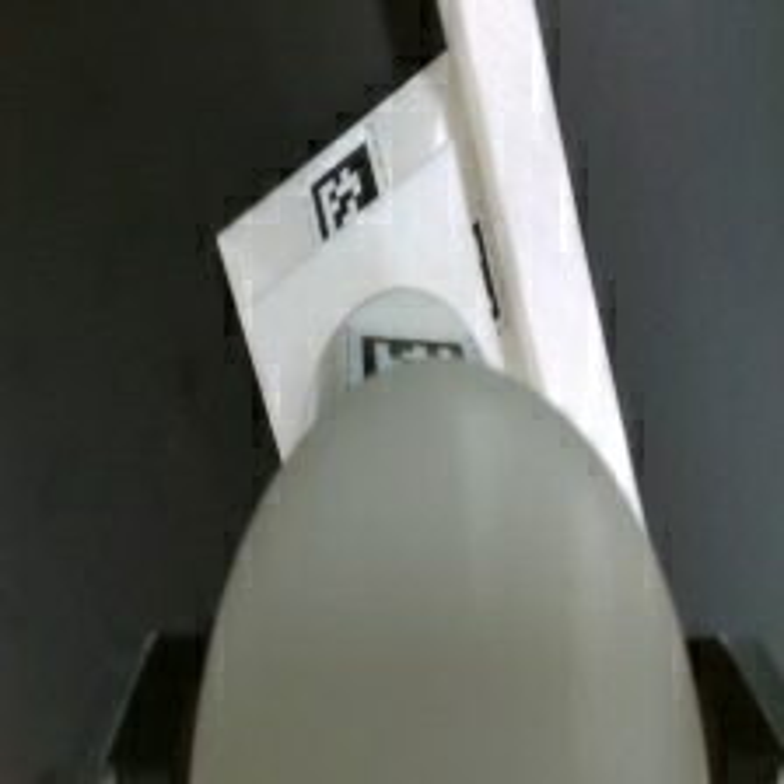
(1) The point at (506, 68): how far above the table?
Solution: It's 3.1 cm up.
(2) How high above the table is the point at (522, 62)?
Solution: Its height is 3.2 cm.
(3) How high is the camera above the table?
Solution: The camera is at 19.8 cm.
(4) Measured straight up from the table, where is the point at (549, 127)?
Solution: It's 3.2 cm up.
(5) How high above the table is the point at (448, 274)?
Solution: Its height is 6.1 cm.
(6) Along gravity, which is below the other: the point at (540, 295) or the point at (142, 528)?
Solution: It's the point at (142, 528).
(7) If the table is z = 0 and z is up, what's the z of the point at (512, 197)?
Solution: It's 3.1 cm up.
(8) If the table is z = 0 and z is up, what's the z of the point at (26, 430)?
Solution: It's 0.0 cm up.
